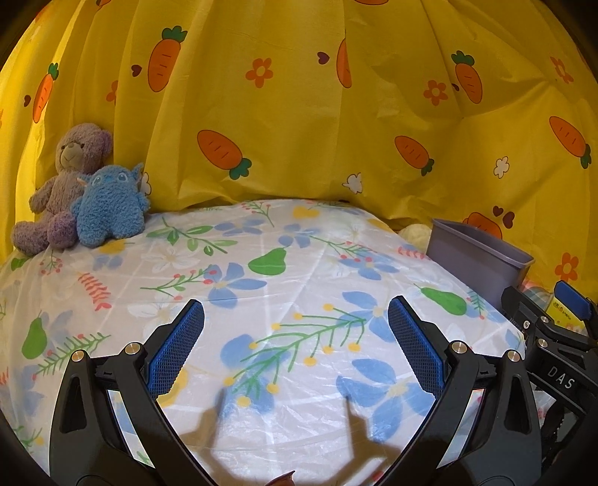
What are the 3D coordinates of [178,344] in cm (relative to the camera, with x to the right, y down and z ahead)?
(-4.9, 4.4, 7.9)

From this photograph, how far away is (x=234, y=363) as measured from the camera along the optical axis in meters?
0.188

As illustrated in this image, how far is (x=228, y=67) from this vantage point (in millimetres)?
429

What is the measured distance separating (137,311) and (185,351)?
21.2 cm

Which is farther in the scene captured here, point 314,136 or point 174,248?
point 314,136

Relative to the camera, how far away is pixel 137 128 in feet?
1.341

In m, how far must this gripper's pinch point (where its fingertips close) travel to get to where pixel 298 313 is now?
0.142

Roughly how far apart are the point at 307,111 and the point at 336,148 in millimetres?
109

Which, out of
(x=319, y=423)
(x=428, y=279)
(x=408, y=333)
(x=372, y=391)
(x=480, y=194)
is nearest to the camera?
(x=408, y=333)

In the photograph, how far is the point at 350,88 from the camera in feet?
1.508

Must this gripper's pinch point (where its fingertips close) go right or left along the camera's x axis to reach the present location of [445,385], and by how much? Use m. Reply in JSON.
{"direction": "right", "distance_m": 0.049}

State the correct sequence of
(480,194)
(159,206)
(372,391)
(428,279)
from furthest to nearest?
(480,194) > (159,206) > (428,279) > (372,391)

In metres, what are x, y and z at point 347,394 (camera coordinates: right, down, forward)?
(0.046, 0.140, 0.165)

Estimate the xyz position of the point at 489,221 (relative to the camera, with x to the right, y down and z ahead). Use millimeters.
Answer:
(576, -50, 496)

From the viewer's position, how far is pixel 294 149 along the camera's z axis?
0.513 meters

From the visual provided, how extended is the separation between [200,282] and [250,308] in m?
0.094

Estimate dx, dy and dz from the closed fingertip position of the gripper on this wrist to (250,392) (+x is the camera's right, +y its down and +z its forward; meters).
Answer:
(-0.039, 0.099, 0.031)

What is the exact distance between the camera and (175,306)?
0.813 feet

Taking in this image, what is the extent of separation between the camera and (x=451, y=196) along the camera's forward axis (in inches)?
24.78

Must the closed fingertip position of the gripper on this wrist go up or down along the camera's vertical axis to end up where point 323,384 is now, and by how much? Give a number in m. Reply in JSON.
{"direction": "down", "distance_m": 0.098}

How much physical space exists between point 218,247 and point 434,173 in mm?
688

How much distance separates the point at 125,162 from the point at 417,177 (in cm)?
84.8

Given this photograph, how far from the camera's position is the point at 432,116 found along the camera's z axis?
21.18 inches

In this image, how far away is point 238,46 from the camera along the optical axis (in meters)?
0.404

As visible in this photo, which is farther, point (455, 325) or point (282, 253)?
point (282, 253)

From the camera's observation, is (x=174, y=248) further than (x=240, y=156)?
No

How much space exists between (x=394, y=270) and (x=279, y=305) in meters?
0.211
